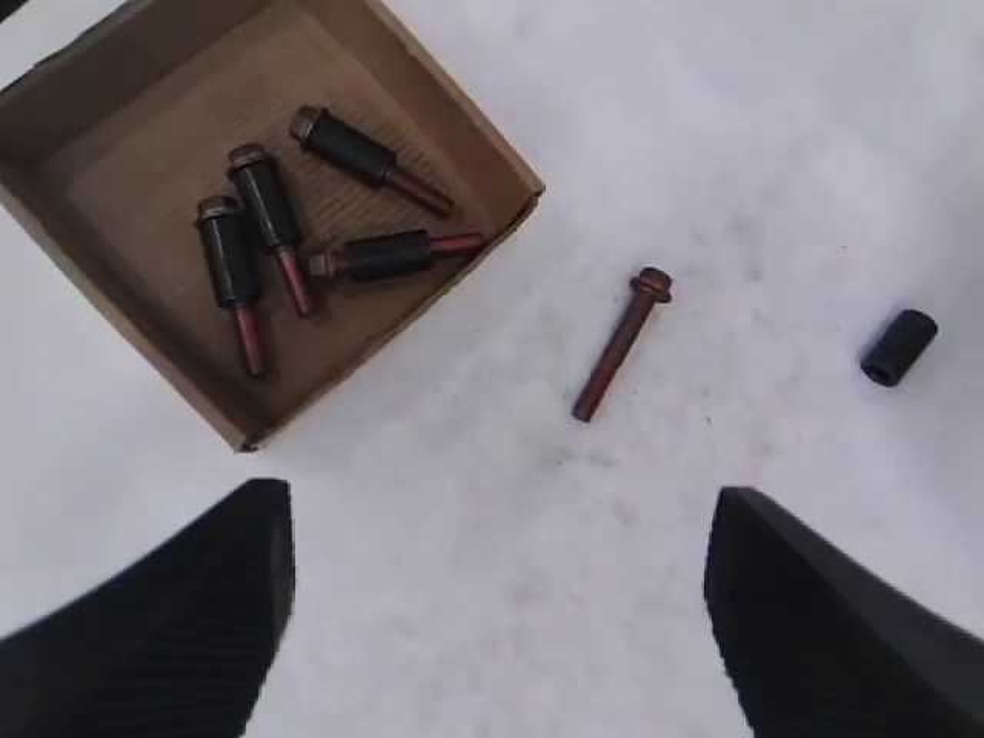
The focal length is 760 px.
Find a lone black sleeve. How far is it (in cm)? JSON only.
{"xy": [898, 346], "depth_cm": 34.5}
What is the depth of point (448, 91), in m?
0.300
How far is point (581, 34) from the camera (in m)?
0.359
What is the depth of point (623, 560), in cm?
32.3
